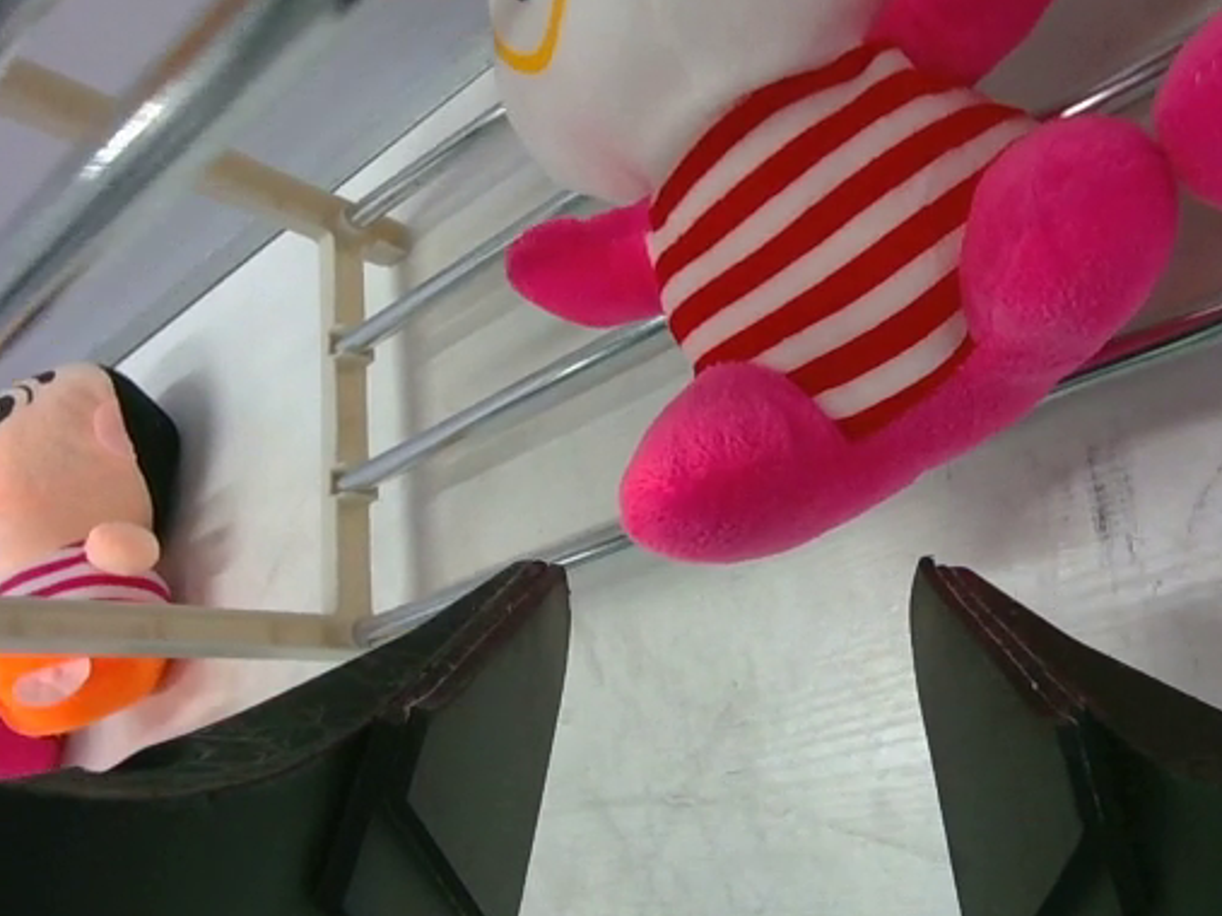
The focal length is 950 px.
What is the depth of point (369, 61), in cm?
42.8
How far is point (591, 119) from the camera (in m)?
0.20
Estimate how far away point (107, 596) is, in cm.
42.0
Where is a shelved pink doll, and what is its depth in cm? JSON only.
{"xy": [880, 256], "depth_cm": 17.0}
